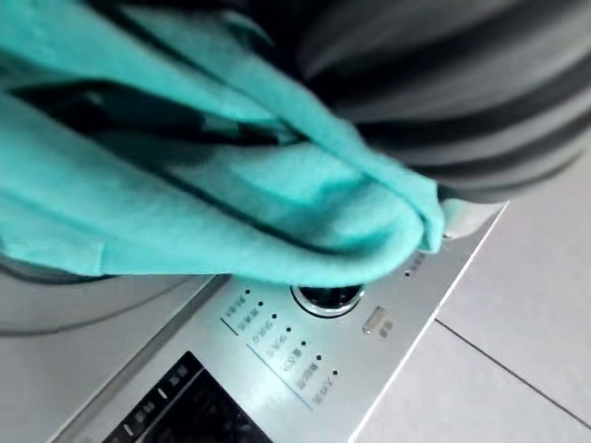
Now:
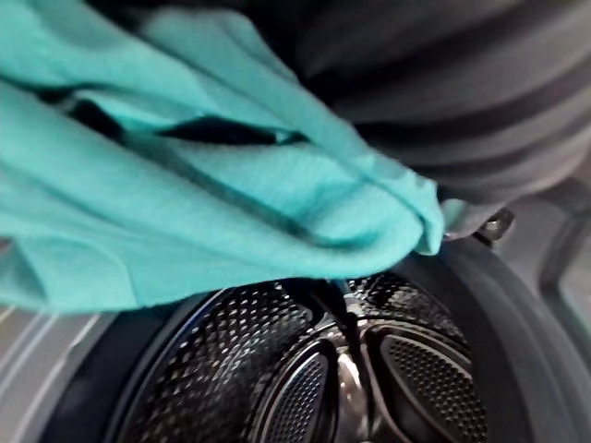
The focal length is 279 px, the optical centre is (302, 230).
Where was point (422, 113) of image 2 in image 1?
on the gripper
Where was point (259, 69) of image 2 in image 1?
moved
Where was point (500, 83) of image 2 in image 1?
on the gripper
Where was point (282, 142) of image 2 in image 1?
moved
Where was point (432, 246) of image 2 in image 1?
on the gripper
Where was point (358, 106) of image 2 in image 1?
on the gripper
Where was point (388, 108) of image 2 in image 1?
on the gripper
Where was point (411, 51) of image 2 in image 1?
on the gripper
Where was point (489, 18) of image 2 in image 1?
on the gripper
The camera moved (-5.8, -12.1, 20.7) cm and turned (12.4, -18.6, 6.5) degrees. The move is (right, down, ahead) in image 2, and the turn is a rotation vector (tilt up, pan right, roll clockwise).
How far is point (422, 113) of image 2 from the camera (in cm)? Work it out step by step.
Same point in image 1: it moves with the camera, so can't triangulate
Estimated depth ~ 6.8 cm
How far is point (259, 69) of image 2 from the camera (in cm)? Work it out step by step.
Same point in image 1: it moved, so can't triangulate
Estimated depth ~ 6.5 cm
